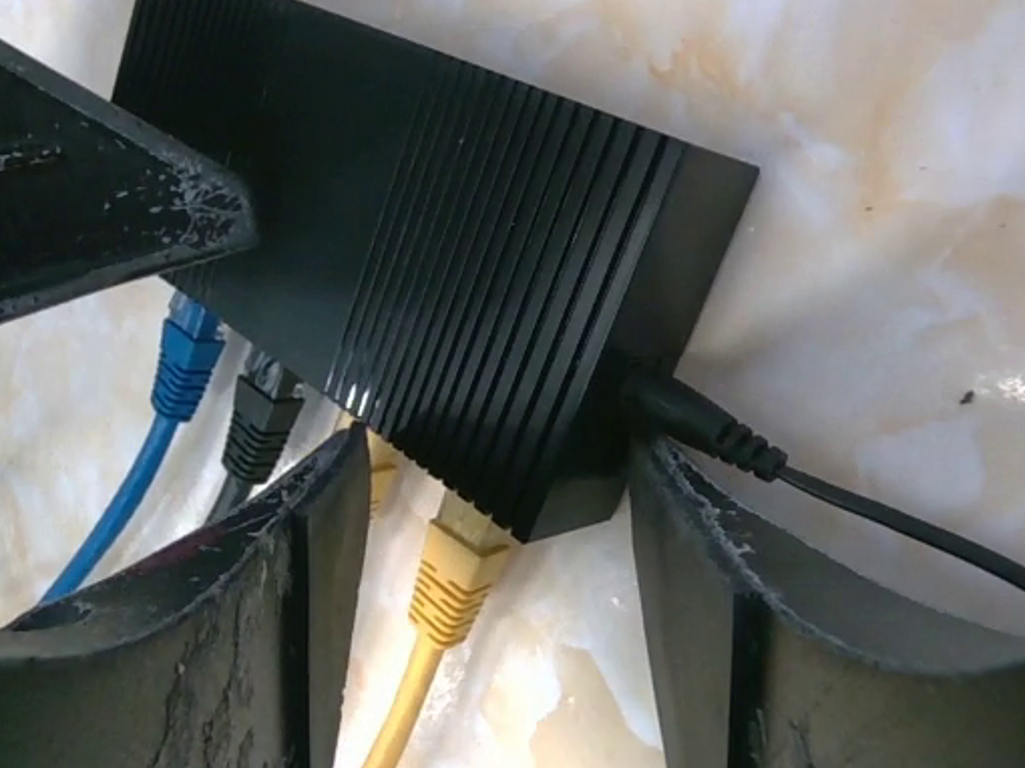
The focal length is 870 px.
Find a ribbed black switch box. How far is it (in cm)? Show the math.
Pixel: (481, 264)
Edge pixels: (331, 395), (455, 59)
Span in pixels = √((455 − 331)² + (395 − 59)²) = 358 px
True span ≈ 6.2 cm
Distance from the camera = focal length × true span / span in pixels = 870 × 6.2 / 358 = 15.1 cm
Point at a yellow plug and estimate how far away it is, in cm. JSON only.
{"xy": [469, 545], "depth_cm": 15.4}
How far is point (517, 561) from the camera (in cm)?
16.7
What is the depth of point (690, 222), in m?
0.129
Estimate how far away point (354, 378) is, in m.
0.153
